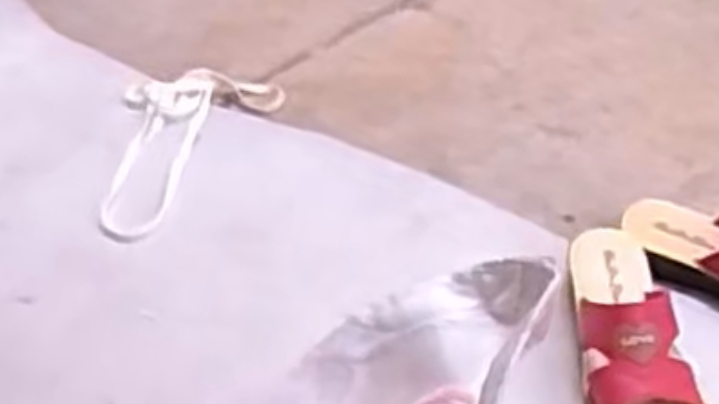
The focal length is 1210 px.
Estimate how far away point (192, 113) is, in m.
1.13
